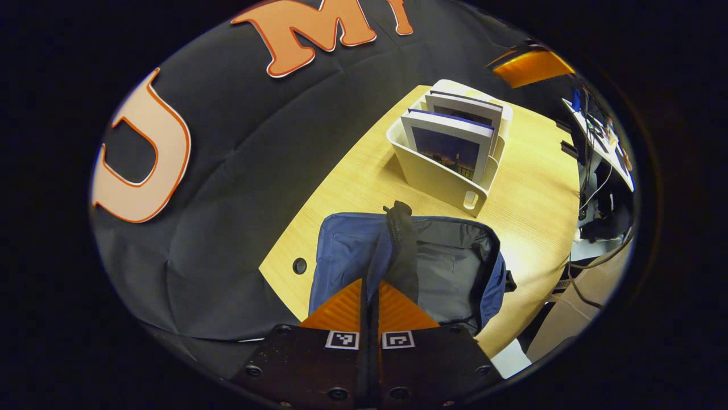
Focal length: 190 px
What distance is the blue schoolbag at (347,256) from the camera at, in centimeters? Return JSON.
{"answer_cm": 36.8}
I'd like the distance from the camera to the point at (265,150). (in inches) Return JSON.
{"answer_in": 13.7}
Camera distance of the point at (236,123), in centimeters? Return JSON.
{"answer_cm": 25.0}
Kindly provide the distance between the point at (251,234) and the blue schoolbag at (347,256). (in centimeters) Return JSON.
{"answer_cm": 30.9}
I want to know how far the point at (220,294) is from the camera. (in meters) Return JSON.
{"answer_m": 0.370}
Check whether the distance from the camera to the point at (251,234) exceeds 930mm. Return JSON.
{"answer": false}
